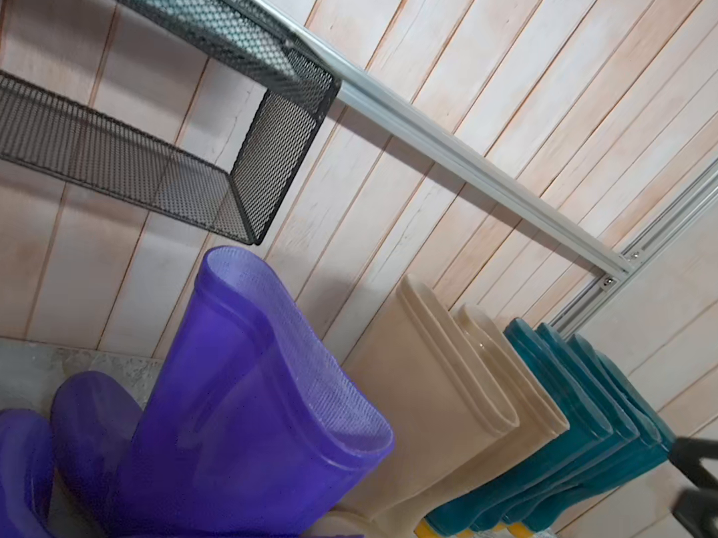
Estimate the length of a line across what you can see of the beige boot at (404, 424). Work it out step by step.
Physical size: about 13.9 cm
Endpoints: (353, 351), (441, 478)
Size in the image = sqrt((441 - 353)^2 + (478 - 351)^2) = 155 px
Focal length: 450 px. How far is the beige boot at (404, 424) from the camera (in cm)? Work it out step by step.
Depth = focal length * physical size / size in the image = 450 * 13.9 / 155 = 40.4 cm
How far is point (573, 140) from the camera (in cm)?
60.6
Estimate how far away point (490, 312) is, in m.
0.788
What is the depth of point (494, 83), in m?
0.512
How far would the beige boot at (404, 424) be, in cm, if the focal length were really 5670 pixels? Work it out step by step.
Depth = focal length * physical size / size in the image = 5670 * 13.9 / 155 = 508.5 cm
